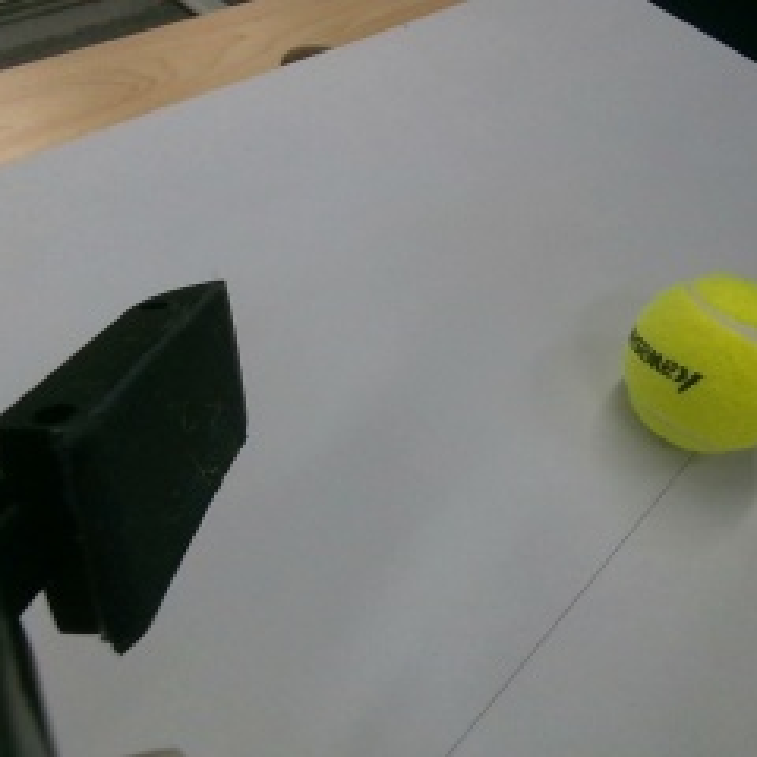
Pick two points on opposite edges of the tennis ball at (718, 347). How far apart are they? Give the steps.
Physical size ≈ 6.2 cm
Endpoints: (695, 450), (735, 278)
Size in pixels = √((735 - 695)² + (450 - 278)²) = 177 px
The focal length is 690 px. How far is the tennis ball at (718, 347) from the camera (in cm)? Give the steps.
Distance = focal length · physical size / size in pixels = 690 · 6.2 / 177 = 24.2 cm
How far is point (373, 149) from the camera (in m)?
0.352
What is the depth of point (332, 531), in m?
0.224
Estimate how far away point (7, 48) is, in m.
1.443
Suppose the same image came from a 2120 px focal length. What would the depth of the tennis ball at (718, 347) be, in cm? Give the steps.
Distance = focal length · physical size / size in pixels = 2120 · 6.2 / 177 = 74.3 cm
